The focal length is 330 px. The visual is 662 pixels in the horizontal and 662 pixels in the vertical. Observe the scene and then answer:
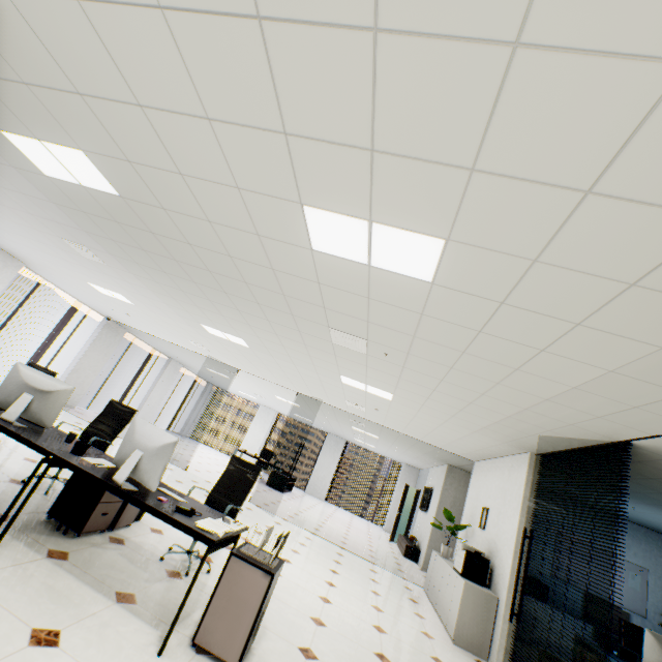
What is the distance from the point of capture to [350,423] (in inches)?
432

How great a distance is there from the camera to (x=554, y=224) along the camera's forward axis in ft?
5.47

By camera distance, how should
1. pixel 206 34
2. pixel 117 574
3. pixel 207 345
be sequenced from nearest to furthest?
pixel 206 34 → pixel 117 574 → pixel 207 345

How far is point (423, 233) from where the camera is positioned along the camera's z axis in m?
2.07

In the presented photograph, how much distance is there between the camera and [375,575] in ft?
21.9

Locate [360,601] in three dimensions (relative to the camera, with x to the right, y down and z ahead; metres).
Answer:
(0.43, 3.98, 4.87)

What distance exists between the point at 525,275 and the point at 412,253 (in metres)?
0.71

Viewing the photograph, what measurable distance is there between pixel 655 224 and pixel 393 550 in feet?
38.4

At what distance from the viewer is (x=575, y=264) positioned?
1.83 metres

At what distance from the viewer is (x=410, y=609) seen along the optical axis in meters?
5.48

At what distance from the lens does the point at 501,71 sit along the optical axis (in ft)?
3.96

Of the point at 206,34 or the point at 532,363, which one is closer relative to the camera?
the point at 206,34

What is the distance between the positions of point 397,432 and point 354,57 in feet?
28.6

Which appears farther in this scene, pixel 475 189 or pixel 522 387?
pixel 522 387

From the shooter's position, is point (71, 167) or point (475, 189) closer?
point (475, 189)

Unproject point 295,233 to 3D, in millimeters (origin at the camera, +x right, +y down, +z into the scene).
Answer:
(-280, -768, 2600)

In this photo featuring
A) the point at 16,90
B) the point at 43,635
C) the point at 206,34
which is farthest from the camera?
the point at 16,90

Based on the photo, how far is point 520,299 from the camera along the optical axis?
7.41 ft

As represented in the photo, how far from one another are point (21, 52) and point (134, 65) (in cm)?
91

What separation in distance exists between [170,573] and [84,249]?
4.72 metres

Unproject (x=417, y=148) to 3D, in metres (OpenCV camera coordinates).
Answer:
(0.41, -0.88, 1.59)

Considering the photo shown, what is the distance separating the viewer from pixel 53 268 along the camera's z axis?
291 inches

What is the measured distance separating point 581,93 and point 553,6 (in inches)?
11.8
